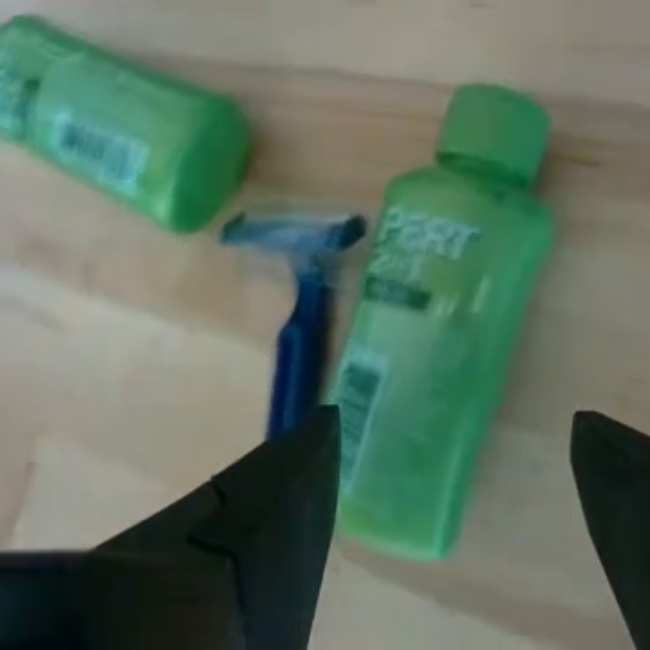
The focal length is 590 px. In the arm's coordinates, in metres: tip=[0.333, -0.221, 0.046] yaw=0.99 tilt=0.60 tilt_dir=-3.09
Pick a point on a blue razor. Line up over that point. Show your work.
Blue razor: at (306, 329)
Spot straight below the gripper: (473, 430)
Error right in the image ≈ -0.048 m
Error up in the image ≈ 0.025 m
Image right, in the arm's axes = (cos(yaw), sin(yaw)) = (cos(0.99), sin(0.99)) = (0.549, 0.836)
Image up, in the arm's axes = (-sin(yaw), cos(yaw)) = (-0.836, 0.549)
Move = error right * image right + error up * image up = -0.048 * (0.549, 0.836) + 0.025 * (-0.836, 0.549) = (-0.047, -0.026) m
Goal = tip + move = (0.333, -0.221) + (-0.047, -0.026) = (0.286, -0.247) m
Length of the move = sqrt((-0.047)^2 + (-0.026)^2) = 0.054 m
Lined up to begin with (within 0.02 m)? 0.054 >= 0.02, so no
